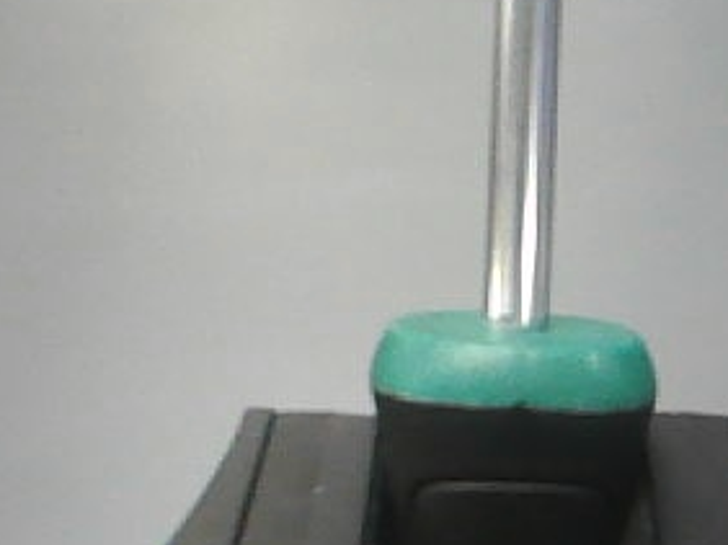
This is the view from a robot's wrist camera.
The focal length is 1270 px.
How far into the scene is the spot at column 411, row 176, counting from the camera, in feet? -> about 6.6 feet
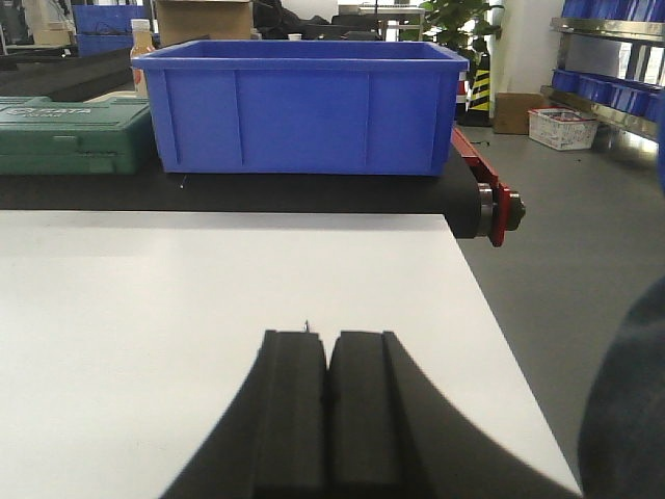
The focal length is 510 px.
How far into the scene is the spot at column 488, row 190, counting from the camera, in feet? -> about 2.6 feet
